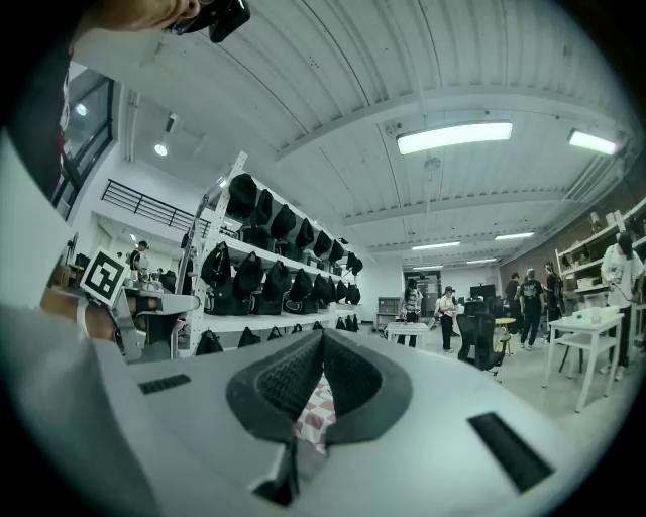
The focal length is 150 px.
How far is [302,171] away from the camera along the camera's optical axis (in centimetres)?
200.3

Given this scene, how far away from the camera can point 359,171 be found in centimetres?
193.1

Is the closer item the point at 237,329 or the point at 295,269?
the point at 237,329

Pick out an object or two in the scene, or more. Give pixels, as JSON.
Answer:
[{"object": "cloth", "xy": [316, 408]}]

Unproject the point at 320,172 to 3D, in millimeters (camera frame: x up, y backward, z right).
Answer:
(1199, -2017, -18)

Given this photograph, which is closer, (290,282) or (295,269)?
(290,282)

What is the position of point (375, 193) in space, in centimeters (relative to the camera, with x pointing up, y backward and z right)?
(104.3, -235.1, 90.2)

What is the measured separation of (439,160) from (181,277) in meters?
2.466

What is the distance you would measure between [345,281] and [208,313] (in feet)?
4.872

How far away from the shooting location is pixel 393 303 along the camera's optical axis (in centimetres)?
468.6

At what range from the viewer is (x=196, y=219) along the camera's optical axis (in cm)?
97.9

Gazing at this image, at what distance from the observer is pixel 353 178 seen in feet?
6.839

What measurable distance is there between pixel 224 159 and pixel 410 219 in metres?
3.527

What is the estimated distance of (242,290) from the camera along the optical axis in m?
0.693

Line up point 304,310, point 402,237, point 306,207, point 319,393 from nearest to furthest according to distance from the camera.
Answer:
point 319,393 → point 304,310 → point 306,207 → point 402,237

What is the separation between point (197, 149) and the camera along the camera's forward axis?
1464 mm

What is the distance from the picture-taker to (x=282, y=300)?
121.7 centimetres

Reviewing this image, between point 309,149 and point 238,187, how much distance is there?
44.71 inches
